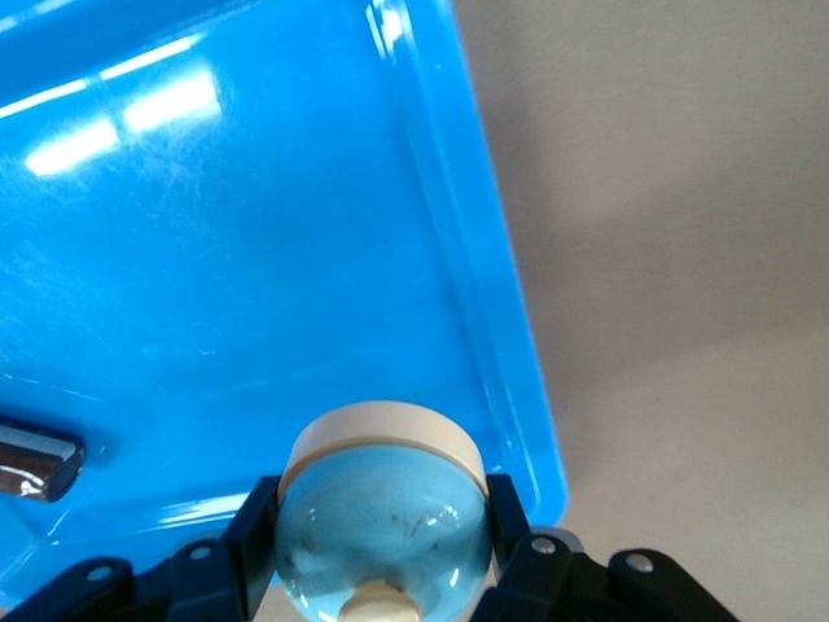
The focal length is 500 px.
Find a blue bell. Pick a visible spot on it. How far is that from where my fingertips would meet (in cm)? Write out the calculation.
Where the fingertips would meet: at (384, 495), depth ≈ 16.4 cm
Blue bell: at (382, 518), depth ≈ 11.4 cm
Ahead = object depth - fingertip depth = 11.4 - 16.4 = -5.0 cm
Right of the fingertips ≈ 0.3 cm
Down from the fingertips ≈ -1.3 cm
Straight-line distance = sqrt(ahead^2 + right^2 + down^2) = sqrt((-5.0)^2 + 0.3^2 + (-1.3)^2) = 5.2 cm
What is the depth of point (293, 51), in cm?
16.4
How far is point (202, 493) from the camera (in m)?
0.268
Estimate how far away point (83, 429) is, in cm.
25.3
